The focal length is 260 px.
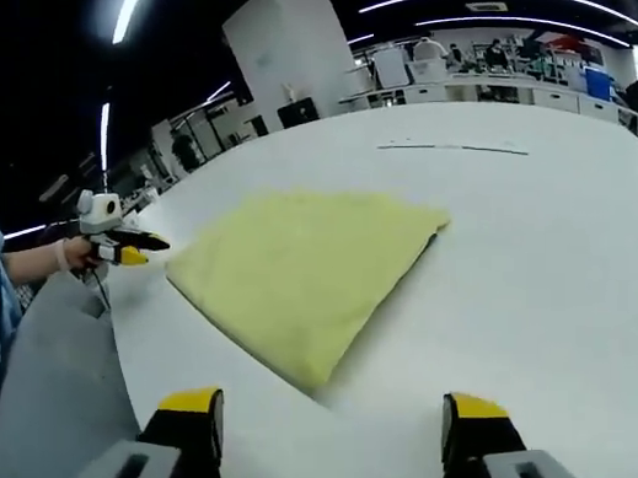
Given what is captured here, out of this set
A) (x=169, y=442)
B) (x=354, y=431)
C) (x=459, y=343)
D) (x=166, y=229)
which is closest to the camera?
(x=169, y=442)

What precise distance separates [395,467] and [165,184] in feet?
20.20

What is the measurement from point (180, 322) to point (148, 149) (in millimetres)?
6160

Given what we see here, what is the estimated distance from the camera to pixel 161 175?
498.7 centimetres

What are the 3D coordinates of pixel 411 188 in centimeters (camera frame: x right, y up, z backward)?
(11.6, 6.6, -31.2)

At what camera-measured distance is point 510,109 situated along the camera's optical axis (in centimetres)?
55.7

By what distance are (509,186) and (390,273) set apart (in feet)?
0.67

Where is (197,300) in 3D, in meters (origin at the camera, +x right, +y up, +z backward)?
(-0.139, -0.066, -0.266)

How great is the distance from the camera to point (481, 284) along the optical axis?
15.8 cm

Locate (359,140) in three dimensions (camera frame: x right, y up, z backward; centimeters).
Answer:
(9.7, 24.5, -60.3)

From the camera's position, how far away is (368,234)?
252 millimetres

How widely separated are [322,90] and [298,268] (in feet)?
9.08

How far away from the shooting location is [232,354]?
18.7 cm

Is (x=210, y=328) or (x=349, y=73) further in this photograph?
(x=349, y=73)

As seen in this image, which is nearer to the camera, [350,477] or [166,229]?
[350,477]

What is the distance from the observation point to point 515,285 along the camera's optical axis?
5.68 inches

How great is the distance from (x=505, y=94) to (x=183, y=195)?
4563 mm

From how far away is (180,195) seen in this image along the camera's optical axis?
991 millimetres

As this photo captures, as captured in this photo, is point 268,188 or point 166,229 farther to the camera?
point 166,229

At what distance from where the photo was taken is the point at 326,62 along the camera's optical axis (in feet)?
7.98

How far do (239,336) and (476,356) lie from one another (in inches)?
6.98

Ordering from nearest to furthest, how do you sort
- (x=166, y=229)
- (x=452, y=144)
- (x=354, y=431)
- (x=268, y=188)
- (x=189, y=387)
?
(x=354, y=431), (x=189, y=387), (x=452, y=144), (x=268, y=188), (x=166, y=229)

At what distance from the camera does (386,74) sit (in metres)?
1.96
